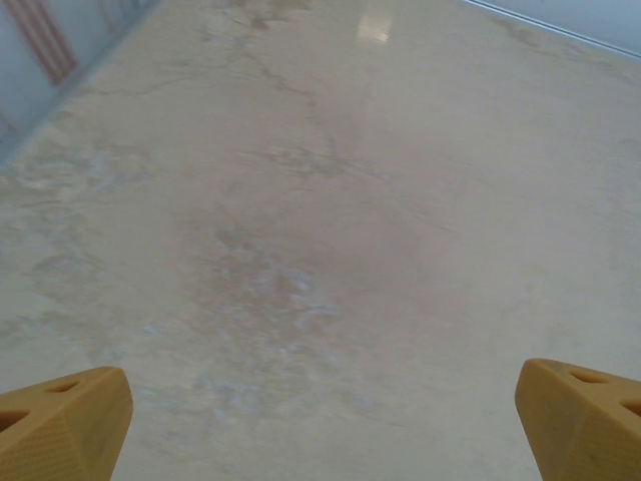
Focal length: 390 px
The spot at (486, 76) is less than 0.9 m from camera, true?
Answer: yes
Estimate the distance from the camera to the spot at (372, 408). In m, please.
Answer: 0.222 m
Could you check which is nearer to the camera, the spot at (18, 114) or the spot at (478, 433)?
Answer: the spot at (478, 433)
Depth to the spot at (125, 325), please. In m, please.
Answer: 0.228 m
